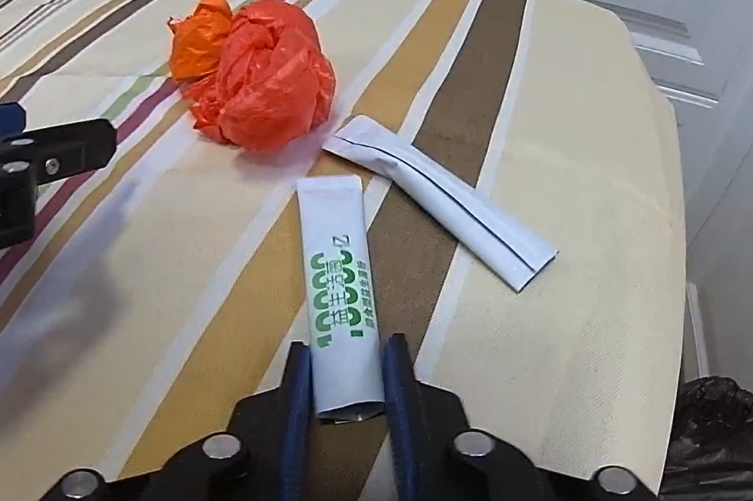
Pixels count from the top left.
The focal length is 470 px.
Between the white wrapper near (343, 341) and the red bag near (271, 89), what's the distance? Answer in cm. 8.3 centimeters
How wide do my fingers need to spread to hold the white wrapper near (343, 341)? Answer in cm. 1.9 centimeters
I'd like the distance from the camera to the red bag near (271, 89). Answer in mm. 147 millimeters
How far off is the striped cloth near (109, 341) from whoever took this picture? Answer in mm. 136 millimeters
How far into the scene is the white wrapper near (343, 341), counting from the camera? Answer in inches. 4.8 inches
